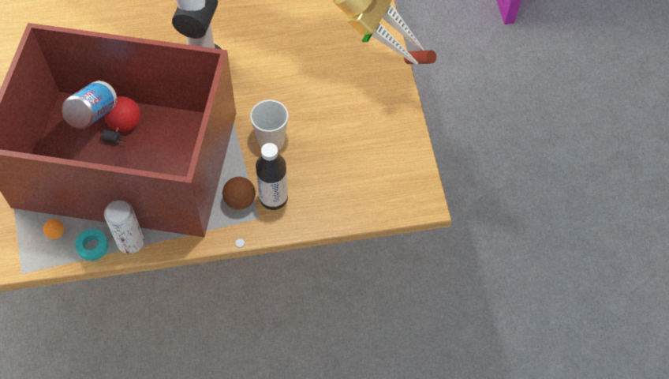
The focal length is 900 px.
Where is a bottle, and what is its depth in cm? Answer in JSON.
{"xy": [271, 178], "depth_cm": 170.5}
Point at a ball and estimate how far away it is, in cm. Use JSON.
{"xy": [238, 193], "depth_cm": 176.3}
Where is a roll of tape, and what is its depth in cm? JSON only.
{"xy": [95, 252], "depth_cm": 174.4}
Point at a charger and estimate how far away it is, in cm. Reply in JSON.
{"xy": [112, 137], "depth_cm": 186.3}
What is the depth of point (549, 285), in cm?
243.4
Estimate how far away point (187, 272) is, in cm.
243.5
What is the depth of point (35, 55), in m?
1.793
